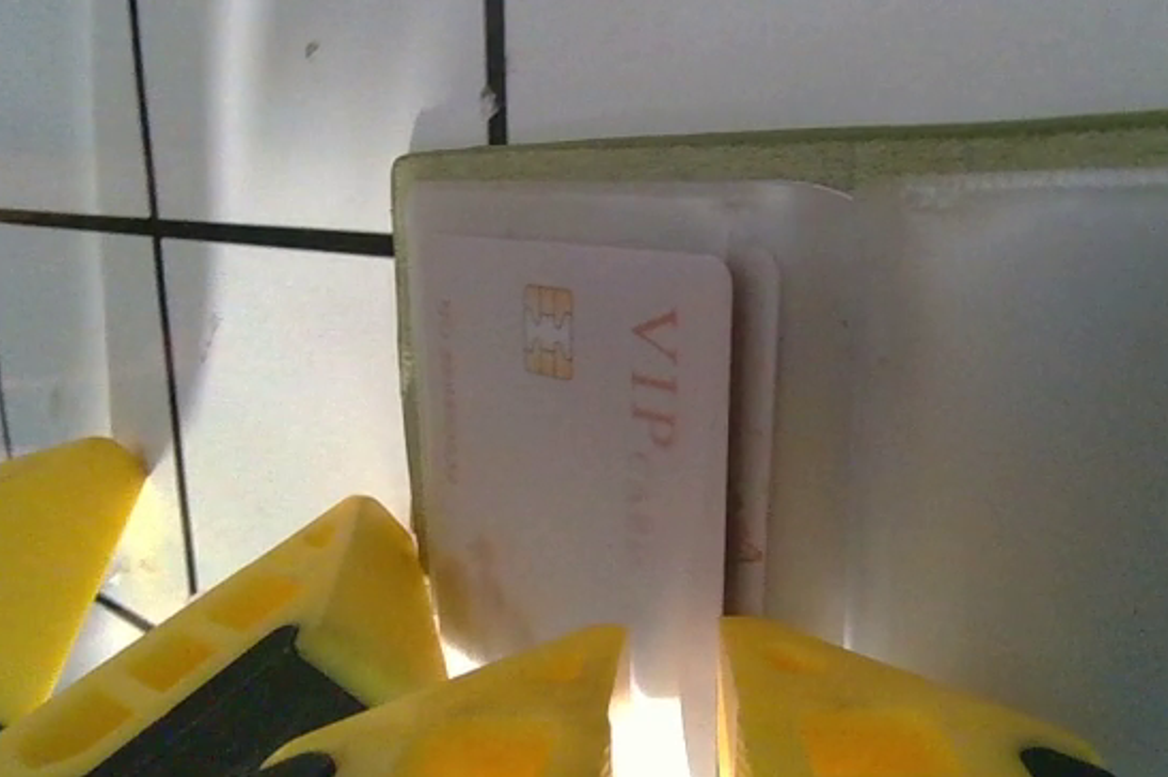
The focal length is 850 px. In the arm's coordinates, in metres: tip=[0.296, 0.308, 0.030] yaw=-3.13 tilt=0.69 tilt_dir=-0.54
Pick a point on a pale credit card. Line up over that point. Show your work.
Pale credit card: at (577, 361)
Where the gripper would land: (709, 637)
Gap right in the picture: about -0.017 m
Gap up in the picture: about 0.032 m
Picture right, in the arm's axes = (cos(yaw), sin(yaw)) = (cos(-3.13), sin(-3.13)) = (-1.000, -0.012)
Picture up, in the arm's axes = (-sin(yaw), cos(yaw)) = (0.012, -1.000)
Move = gap right * picture right + gap up * picture up = -0.017 * (-1.000, -0.012) + 0.032 * (0.012, -1.000) = (0.017, -0.032) m
Goal = tip + move = (0.296, 0.308) + (0.017, -0.032) = (0.313, 0.276) m
Distance to move = sqrt(0.017^2 + (-0.032)^2) = 0.036 m
Lined up already (within 0.02 m)? 0.036 >= 0.02, so no
